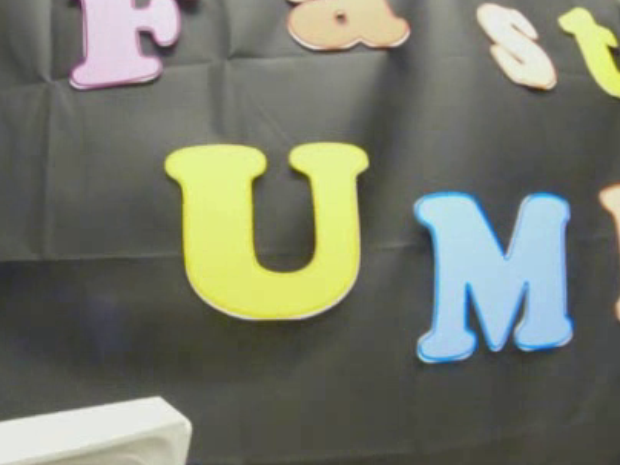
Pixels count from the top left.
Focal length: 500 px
Tell me how far into the scene the surface at 399,169 sits, measured from the camera. (in centimeters) Format: JSON Answer: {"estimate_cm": 94.0}
Quick one: depth of the surface at 336,315 in centimeters? Format: JSON Answer: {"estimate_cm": 86.2}
Estimate the depth separation of the surface at 342,9 relative to the surface at 123,145. (in centimeters) Format: JSON Answer: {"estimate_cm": 15.3}
